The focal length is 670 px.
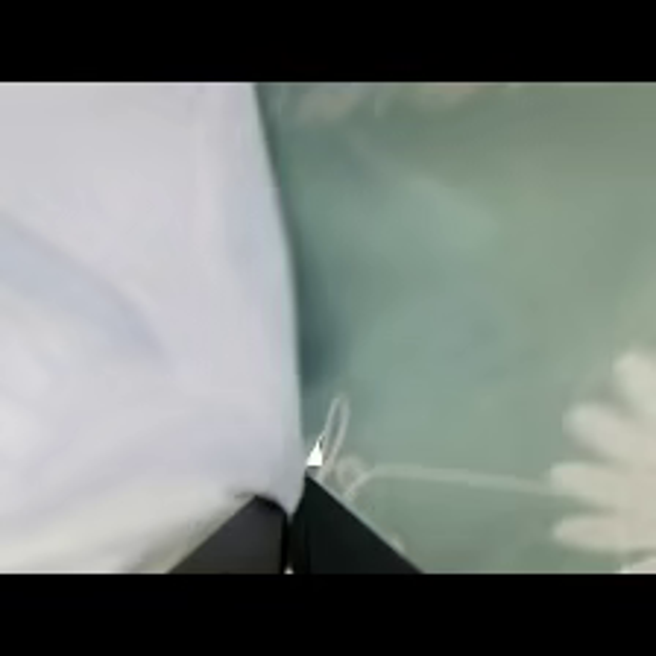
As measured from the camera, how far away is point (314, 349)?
250 mm

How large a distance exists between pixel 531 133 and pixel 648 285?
53 millimetres

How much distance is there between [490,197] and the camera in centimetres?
19.4

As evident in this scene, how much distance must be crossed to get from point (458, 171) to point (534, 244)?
31 millimetres

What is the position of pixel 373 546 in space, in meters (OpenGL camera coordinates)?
(0.019, -0.039, -0.144)

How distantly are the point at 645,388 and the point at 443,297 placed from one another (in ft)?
0.213

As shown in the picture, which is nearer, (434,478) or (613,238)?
(613,238)

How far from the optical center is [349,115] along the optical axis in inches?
7.95

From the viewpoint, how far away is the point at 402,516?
0.886 ft

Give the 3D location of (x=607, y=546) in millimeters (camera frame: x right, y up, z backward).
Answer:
(111, -63, -232)

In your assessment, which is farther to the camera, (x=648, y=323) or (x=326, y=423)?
(x=326, y=423)

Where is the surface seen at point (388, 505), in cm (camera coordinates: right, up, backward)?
(4.2, -5.7, -27.0)

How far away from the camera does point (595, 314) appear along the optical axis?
19.6 centimetres

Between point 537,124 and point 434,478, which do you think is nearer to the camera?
point 537,124

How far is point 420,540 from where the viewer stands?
0.272 meters

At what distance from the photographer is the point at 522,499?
23.9cm

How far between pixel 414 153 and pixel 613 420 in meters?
0.103

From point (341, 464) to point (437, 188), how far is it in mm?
119

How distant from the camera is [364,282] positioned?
22.7 centimetres

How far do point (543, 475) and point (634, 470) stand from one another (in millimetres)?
28

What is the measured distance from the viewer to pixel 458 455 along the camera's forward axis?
0.798 ft
